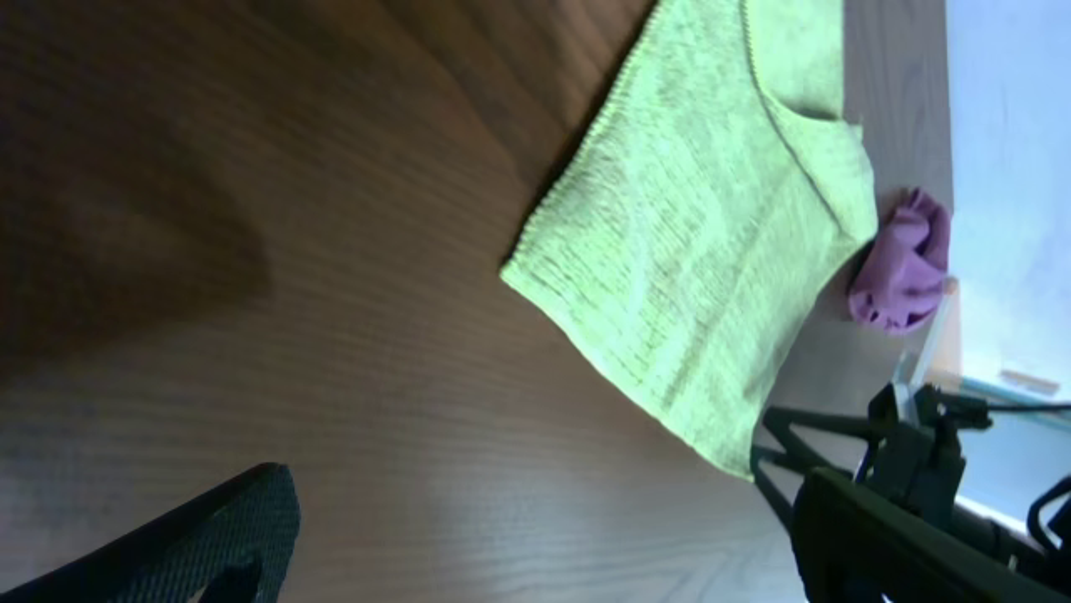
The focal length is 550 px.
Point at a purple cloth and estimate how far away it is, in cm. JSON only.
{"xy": [897, 287], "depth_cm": 51.9}
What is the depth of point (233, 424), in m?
0.128
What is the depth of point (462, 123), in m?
0.150
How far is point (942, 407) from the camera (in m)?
0.350
